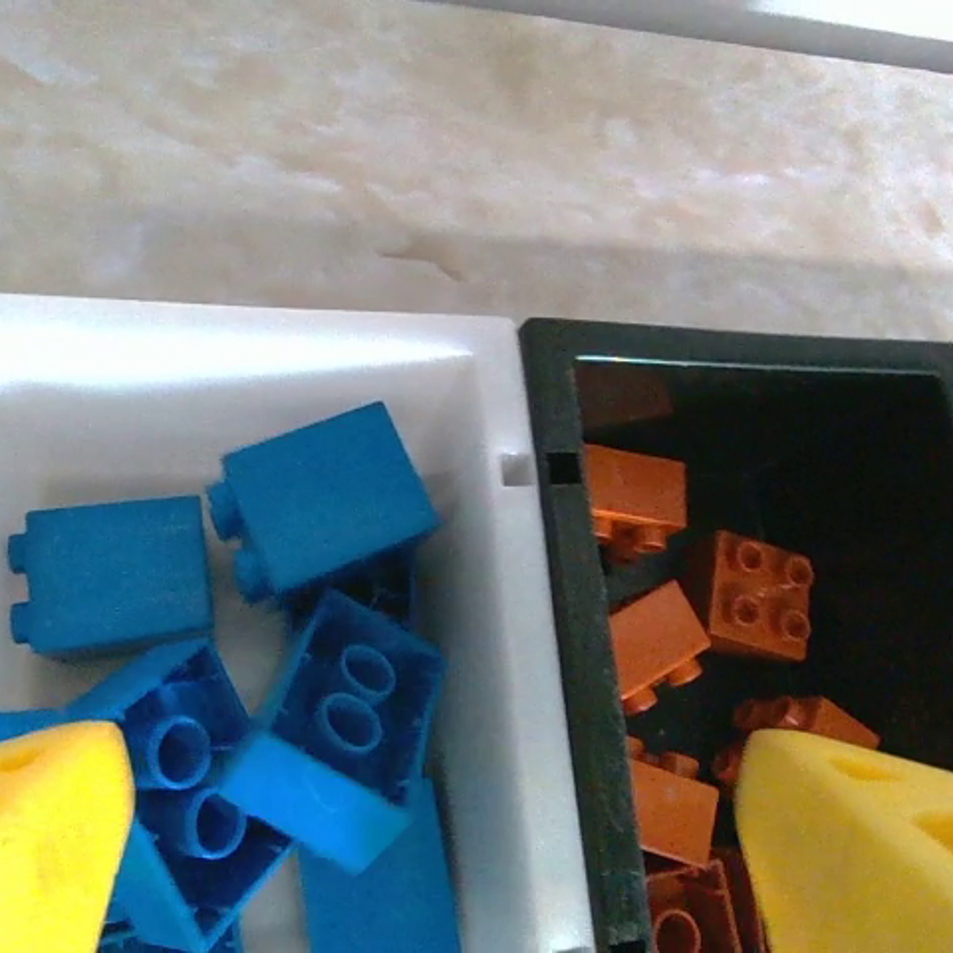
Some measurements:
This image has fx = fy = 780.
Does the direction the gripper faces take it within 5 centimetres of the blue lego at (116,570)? no
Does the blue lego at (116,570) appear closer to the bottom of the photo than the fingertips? no
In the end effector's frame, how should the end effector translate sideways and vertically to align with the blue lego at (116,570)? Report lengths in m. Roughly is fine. left: 0.07 metres, down: 0.02 metres
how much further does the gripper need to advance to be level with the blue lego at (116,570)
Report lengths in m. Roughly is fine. 0.08 metres
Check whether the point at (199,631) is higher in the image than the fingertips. yes
